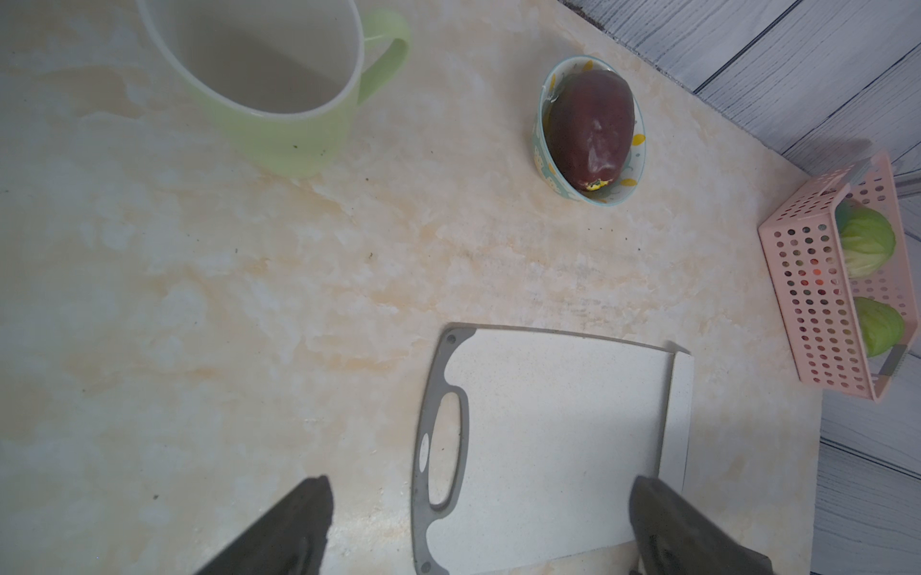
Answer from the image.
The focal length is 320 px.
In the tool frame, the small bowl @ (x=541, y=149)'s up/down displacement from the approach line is 3 inches up.
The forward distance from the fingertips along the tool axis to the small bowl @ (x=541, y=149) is 9 inches.
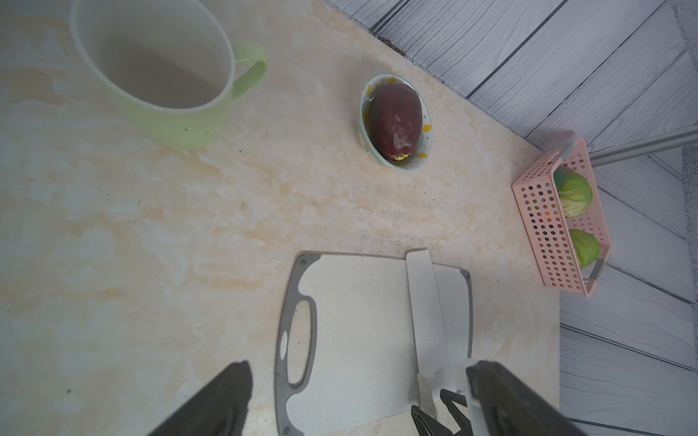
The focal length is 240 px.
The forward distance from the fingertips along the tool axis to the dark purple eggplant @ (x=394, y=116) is 10 inches.
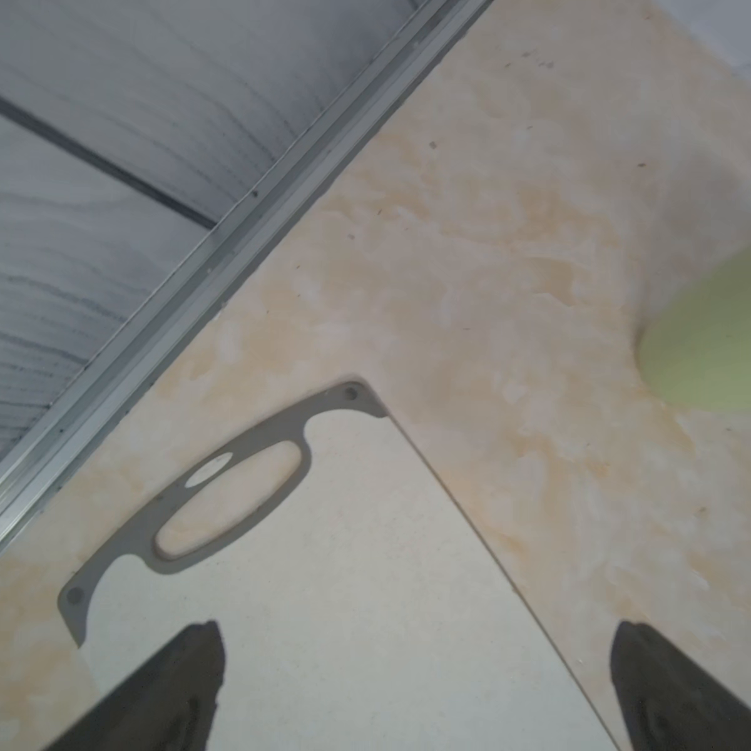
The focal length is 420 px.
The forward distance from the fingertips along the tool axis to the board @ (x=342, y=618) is 4 inches.
